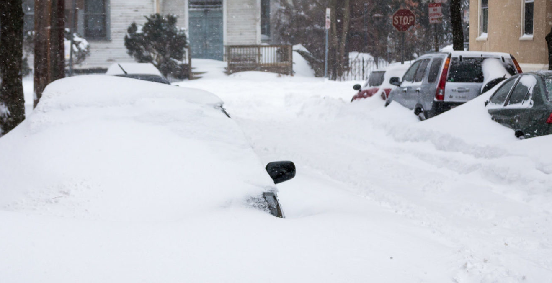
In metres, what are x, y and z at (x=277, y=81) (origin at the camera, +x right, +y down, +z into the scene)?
(0.04, -2.60, 29.97)

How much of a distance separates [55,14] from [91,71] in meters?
16.7

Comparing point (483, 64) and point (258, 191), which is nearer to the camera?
point (258, 191)

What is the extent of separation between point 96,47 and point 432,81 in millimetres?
21998

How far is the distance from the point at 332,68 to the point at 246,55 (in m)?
5.39

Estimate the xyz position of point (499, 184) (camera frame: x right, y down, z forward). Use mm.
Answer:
(2870, 547, 9152)

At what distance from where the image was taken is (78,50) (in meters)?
31.1

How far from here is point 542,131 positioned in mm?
10050

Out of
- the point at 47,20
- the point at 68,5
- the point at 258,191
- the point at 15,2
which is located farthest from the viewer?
the point at 68,5

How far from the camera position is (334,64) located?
117 ft

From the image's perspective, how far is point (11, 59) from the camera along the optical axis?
1225cm

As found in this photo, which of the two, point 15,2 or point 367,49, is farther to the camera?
point 367,49

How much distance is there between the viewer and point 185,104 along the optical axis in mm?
5639

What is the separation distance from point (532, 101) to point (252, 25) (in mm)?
24748

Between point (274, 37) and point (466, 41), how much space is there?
14.4 meters

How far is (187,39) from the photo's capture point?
1269 inches

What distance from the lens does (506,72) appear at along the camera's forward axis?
1350 cm

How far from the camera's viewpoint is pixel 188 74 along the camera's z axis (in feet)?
103

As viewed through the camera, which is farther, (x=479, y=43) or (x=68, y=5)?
(x=68, y=5)

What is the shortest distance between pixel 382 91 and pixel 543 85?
7.87 metres

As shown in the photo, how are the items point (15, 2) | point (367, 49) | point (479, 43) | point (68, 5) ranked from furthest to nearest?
point (367, 49), point (68, 5), point (479, 43), point (15, 2)

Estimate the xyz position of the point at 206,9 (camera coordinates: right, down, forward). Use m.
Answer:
(-3.43, -6.56, 33.99)

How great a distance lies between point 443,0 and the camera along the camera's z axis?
1842 centimetres
